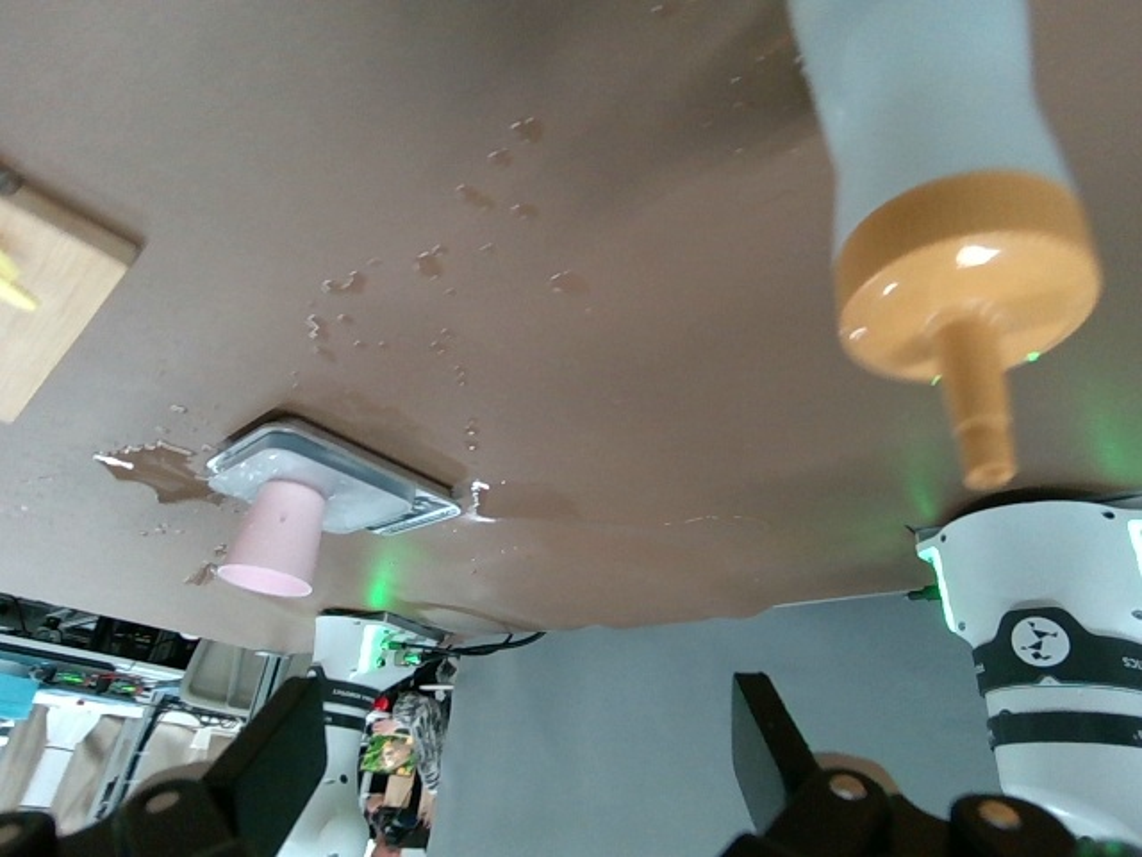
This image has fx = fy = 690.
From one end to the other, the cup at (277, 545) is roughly 10.0 cm.
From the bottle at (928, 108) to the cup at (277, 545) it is 53.7 cm.
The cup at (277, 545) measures 6.2 cm across.
